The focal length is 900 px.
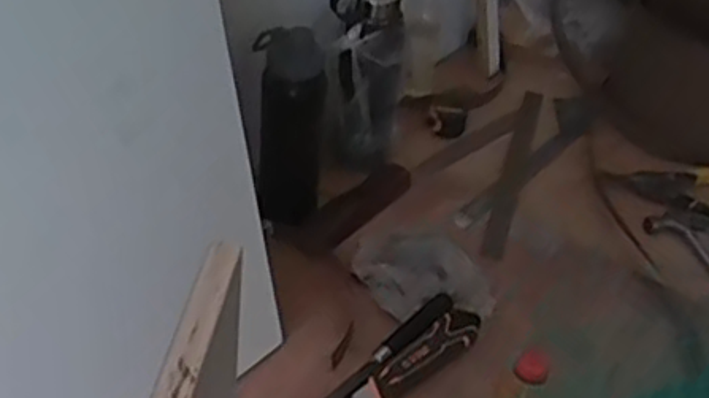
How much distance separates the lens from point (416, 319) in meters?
1.038

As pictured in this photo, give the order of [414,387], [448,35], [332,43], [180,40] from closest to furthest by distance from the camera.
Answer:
[180,40] < [414,387] < [332,43] < [448,35]

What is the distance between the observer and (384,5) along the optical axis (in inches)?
46.59

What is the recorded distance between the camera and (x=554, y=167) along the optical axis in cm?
131.5

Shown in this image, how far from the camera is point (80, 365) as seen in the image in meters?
0.863

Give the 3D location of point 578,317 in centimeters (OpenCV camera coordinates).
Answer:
(26.5, 14.1, 105.9)

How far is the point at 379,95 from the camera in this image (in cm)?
126.1

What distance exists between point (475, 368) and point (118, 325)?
389mm

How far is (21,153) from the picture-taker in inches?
32.54

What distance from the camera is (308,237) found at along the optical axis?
1.187 meters

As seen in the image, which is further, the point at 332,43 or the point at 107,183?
the point at 332,43

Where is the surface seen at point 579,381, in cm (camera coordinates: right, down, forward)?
(26.5, 21.5, 104.9)

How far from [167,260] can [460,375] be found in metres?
0.345

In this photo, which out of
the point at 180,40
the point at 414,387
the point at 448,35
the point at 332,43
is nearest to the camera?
the point at 180,40

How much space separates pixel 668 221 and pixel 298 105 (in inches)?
21.05

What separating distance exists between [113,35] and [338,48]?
437mm

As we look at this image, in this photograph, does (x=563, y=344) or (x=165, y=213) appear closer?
(x=165, y=213)

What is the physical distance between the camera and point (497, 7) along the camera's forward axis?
1562 millimetres

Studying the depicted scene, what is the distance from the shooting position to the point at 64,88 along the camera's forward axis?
81.9cm

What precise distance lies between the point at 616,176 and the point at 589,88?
0.677ft

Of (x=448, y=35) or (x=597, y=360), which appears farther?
(x=448, y=35)

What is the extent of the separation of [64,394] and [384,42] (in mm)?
610

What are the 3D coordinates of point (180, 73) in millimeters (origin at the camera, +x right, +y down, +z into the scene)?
(-160, -115, 831)
